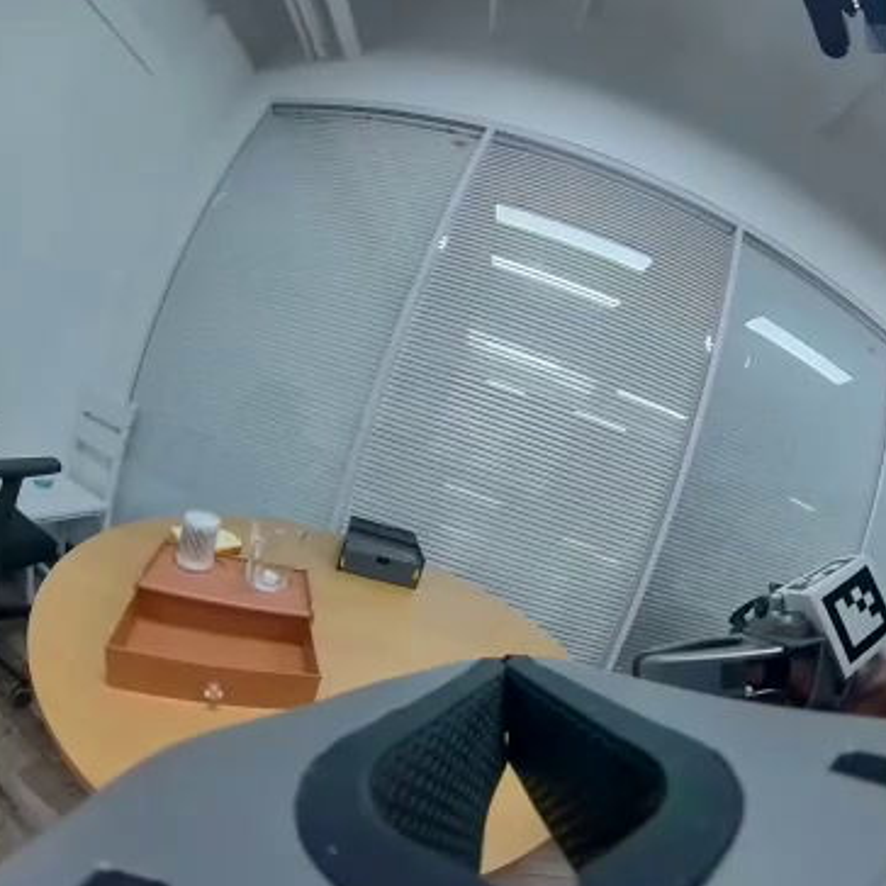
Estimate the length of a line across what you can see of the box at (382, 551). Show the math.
Physical size ≈ 19.7 cm
Opposite edges: (344, 542), (422, 562)
Size in the image = √((422 − 344)² + (562 − 542)²) = 81 px
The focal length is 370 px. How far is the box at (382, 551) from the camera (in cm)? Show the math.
Depth = focal length × physical size / size in the image = 370 × 19.7 / 81 = 90.0 cm
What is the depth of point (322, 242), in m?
1.199
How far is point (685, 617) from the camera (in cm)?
123.8
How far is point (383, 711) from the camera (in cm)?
6.9
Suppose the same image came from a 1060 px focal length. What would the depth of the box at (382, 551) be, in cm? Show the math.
Depth = focal length × physical size / size in the image = 1060 × 19.7 / 81 = 257.8 cm
